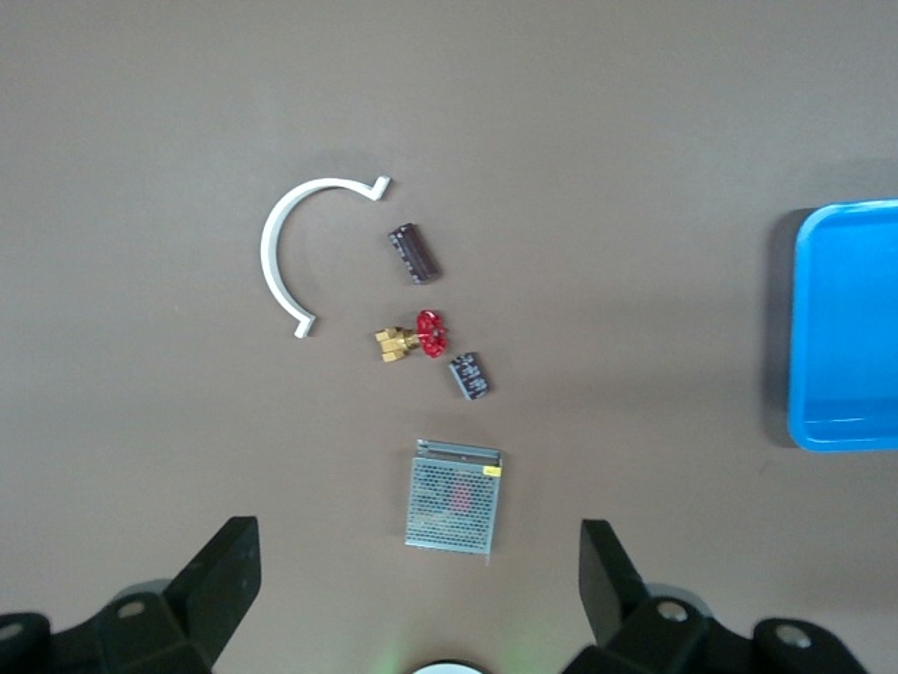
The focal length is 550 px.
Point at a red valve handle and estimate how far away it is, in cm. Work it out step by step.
Position in the image: (431, 333)
Opposite edges: (432, 312), (432, 357)
Span in the image = 357 - 312 = 45 px
Actual span ≈ 4.8 cm
Distance = focal length * actual span / span in the image = 550 * 4.8 / 45 = 58.7 cm
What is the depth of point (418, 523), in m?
0.622
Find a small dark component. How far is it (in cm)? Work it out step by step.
Position in the image: (407, 239)
Opposite edges: (400, 226), (427, 282)
Span in the image = sqrt((427 - 400)^2 + (282 - 226)^2) = 62 px
Actual span ≈ 6.5 cm
Distance = focal length * actual span / span in the image = 550 * 6.5 / 62 = 57.7 cm
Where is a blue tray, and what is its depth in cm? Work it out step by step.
Position in the image: (843, 379)
Opposite edges: (843, 204), (843, 450)
Span in the image = 450 - 204 = 246 px
Actual span ≈ 25.9 cm
Distance = focal length * actual span / span in the image = 550 * 25.9 / 246 = 57.9 cm
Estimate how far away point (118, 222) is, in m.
0.614
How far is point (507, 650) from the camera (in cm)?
68.8
